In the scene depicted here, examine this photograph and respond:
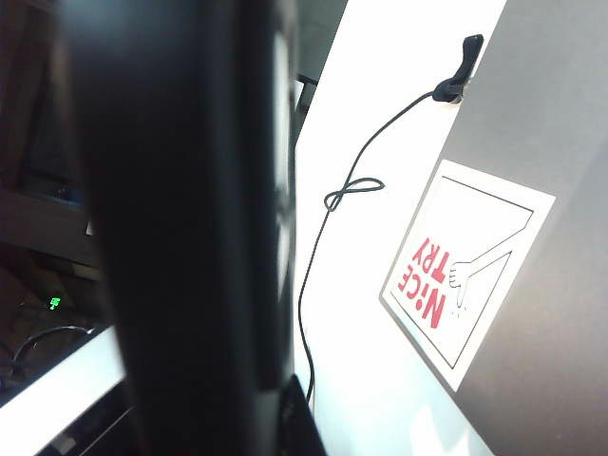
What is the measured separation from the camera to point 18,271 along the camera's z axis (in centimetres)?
438.2

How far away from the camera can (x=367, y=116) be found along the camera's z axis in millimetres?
466

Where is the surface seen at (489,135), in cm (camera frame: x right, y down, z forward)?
(9.0, -4.6, 21.7)

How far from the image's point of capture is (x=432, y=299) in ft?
0.727

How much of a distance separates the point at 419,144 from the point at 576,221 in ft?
0.615

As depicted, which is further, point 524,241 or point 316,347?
point 316,347

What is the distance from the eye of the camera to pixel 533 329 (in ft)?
0.522

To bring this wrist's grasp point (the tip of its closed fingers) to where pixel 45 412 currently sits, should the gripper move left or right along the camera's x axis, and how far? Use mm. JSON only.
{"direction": "left", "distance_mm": 78}

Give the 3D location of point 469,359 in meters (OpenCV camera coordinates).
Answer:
(0.068, 0.057, 0.185)

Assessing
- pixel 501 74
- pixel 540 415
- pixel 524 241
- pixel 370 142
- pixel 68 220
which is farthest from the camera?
pixel 68 220

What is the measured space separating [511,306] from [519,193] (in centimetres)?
4.9

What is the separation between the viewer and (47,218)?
3.728 meters

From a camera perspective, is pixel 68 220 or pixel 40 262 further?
pixel 40 262

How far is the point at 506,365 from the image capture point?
16.6cm

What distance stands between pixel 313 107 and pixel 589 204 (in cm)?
63.1

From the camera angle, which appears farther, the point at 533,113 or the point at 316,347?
the point at 316,347

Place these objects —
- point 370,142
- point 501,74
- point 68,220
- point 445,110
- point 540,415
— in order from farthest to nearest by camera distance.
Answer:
point 68,220, point 370,142, point 445,110, point 501,74, point 540,415

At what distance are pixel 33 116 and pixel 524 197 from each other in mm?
4535

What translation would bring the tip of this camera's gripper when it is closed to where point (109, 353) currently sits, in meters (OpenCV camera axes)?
(-0.065, 0.010, 0.065)

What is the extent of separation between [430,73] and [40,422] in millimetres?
337

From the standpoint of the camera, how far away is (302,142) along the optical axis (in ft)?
2.452

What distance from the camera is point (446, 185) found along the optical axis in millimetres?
241

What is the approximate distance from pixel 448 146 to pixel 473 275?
0.086m

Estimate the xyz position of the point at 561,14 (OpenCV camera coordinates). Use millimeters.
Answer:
(113, -95, 193)

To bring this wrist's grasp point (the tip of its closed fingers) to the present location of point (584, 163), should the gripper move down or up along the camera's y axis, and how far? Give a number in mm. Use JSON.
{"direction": "up", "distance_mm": 60}

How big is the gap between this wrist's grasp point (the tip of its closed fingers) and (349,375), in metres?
0.247

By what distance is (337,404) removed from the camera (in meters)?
0.331
